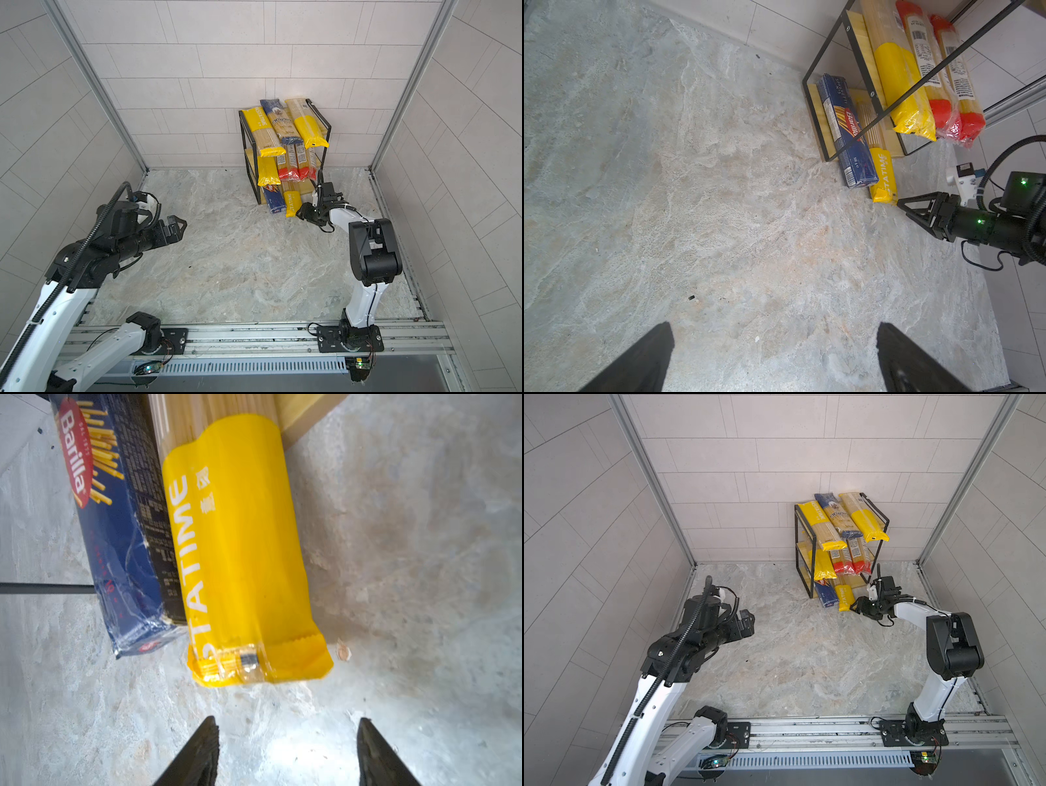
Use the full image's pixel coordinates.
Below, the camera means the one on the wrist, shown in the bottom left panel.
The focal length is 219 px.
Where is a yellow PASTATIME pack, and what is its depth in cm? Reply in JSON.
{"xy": [240, 546], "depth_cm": 10.7}
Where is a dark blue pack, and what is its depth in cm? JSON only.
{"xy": [118, 530], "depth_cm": 13.7}
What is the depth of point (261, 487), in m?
0.110
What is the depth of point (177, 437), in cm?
11.8
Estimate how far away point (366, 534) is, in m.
0.120
